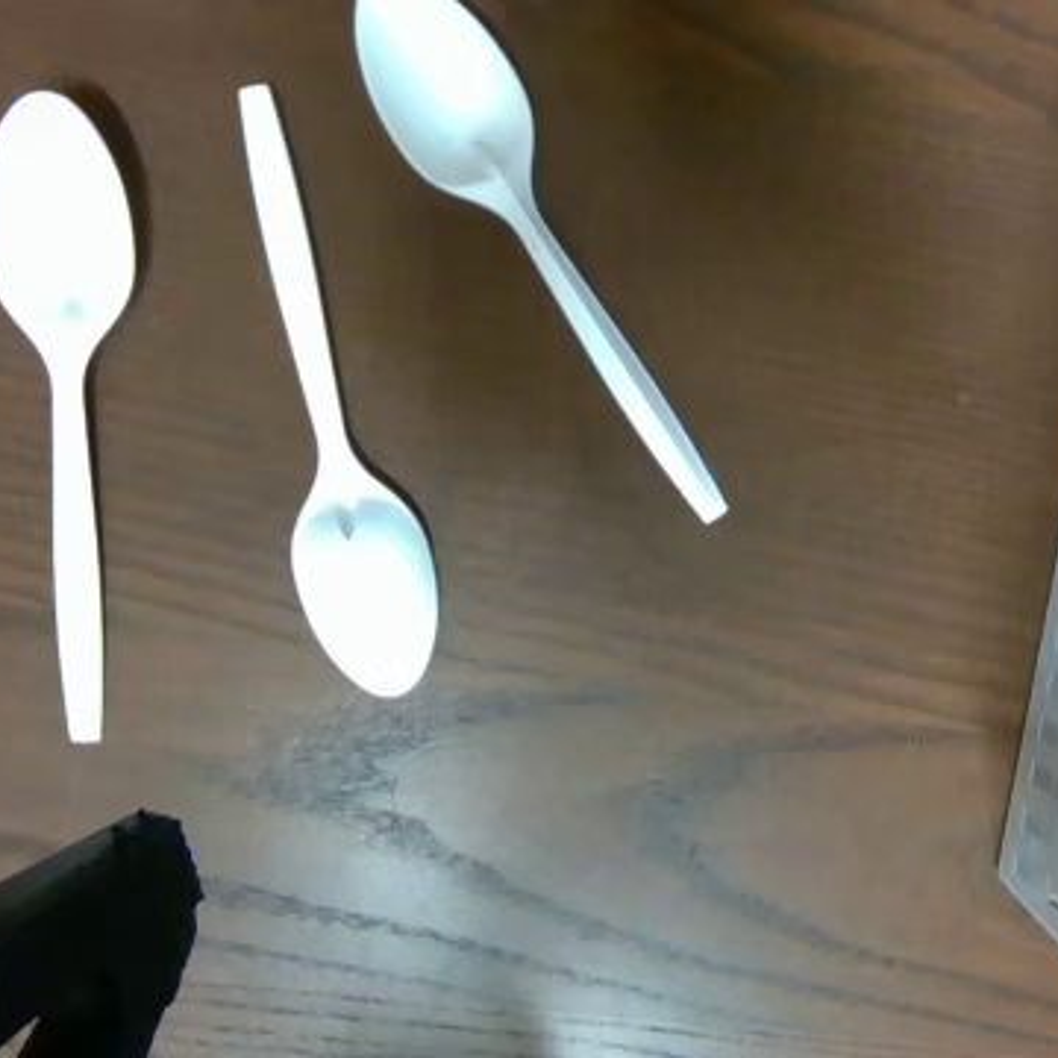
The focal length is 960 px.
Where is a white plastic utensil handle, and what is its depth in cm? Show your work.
Position in the image: (72, 468)
Opposite edges: (71, 359), (81, 741)
Size in pixels = √((81 − 71)² + (741 − 359)²) = 382 px
Physical size ≈ 10.3 cm
Depth = focal length × physical size / size in pixels = 960 × 10.3 / 382 = 25.9 cm
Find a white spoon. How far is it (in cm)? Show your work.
Position in the image: (360, 542)
Opposite edges: (244, 90), (396, 695)
Size in pixels = √((396 − 244)² + (695 − 90)²) = 624 px
Physical size ≈ 16.8 cm
Depth = focal length × physical size / size in pixels = 960 × 16.8 / 624 = 25.8 cm
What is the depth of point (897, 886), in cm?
28.8
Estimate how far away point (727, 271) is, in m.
0.272
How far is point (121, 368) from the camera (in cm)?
25.5
